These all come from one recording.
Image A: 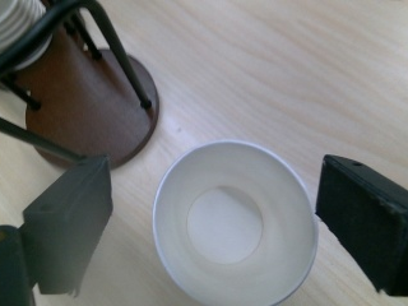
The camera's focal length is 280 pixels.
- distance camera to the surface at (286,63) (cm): 23.1
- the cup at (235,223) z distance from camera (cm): 19.7
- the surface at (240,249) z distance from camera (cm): 19.2
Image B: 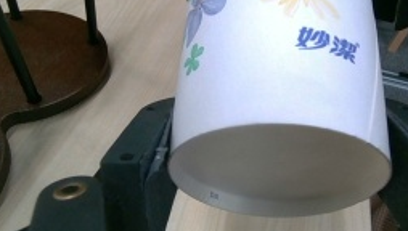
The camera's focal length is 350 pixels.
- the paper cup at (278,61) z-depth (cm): 6.3
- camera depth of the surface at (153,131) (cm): 7.9
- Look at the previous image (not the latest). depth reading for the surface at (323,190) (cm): 9.7
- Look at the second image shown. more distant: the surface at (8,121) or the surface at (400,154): surface at (8,121)
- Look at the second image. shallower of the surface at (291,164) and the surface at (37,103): surface at (291,164)
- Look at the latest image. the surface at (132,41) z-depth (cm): 28.7
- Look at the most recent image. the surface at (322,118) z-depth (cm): 5.9
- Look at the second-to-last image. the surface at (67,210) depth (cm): 6.4
